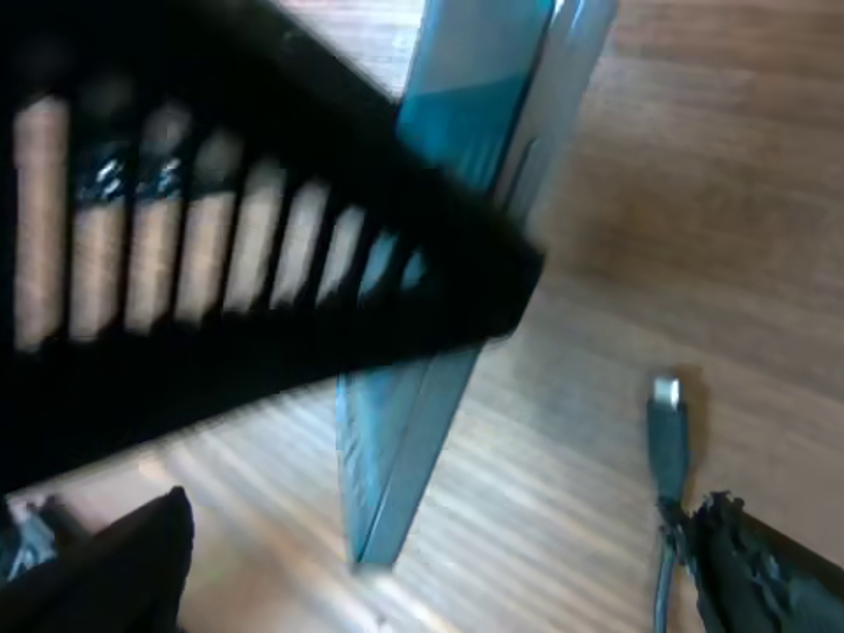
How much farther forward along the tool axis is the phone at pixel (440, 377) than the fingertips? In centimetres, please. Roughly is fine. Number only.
1
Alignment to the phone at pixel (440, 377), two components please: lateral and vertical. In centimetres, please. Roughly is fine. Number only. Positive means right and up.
[+0, +2]
